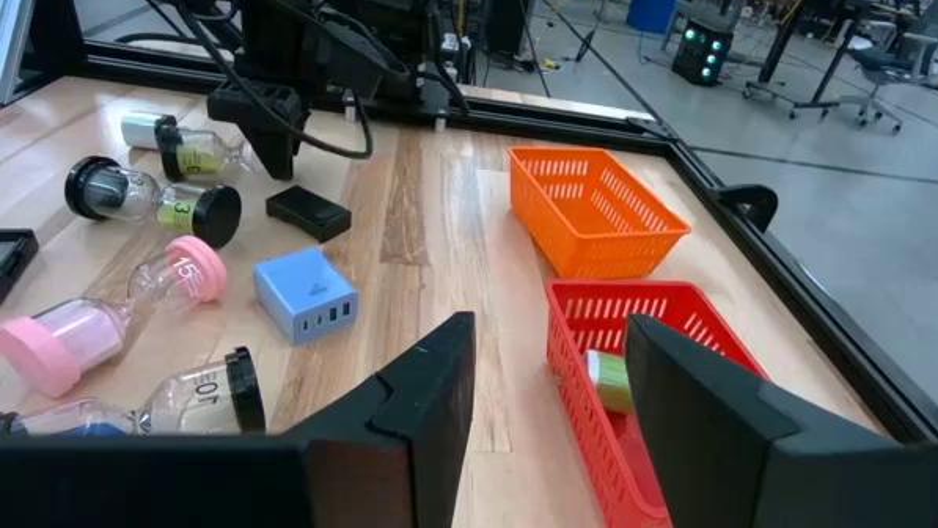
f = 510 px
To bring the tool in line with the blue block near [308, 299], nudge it left.
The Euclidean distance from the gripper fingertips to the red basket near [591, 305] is 23.3cm.
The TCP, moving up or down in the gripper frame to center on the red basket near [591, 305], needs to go 9.9cm down.
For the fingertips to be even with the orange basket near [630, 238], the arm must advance 28.0cm.
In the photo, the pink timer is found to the left of the gripper.
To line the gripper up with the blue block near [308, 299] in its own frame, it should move 13.1cm left and 8.5cm down.
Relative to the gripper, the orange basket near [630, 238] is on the right.
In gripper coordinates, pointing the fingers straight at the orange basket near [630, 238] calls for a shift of 8.8cm right and 7.9cm down.
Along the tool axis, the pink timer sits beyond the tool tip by 11.6cm.
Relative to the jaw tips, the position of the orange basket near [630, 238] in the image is higher.
